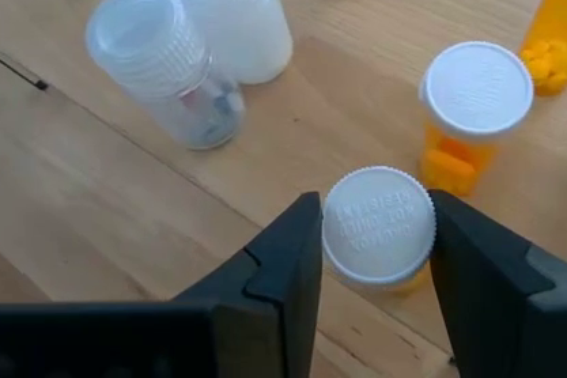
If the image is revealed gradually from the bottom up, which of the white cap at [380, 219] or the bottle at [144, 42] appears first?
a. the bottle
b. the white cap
b

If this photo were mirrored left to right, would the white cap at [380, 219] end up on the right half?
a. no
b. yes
a

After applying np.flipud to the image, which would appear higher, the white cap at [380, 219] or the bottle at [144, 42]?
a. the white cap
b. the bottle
a

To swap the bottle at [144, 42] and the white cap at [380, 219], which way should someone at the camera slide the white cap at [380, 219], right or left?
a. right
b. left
b

